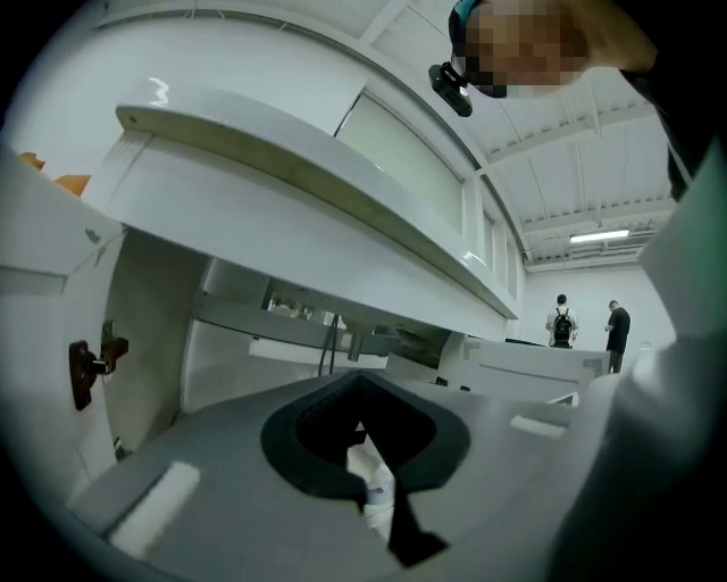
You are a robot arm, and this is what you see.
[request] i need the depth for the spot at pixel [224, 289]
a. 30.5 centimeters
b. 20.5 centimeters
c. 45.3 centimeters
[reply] c
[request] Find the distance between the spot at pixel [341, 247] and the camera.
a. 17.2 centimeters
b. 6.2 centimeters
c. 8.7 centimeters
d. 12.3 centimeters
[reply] a
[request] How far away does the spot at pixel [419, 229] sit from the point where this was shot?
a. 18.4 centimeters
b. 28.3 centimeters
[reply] a
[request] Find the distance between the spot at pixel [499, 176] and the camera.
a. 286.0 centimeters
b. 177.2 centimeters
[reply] b
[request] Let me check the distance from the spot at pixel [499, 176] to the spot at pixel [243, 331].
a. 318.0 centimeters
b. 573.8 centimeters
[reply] a
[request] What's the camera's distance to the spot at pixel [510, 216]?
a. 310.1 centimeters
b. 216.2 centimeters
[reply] b
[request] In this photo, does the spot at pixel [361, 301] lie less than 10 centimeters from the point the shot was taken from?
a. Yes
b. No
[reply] b
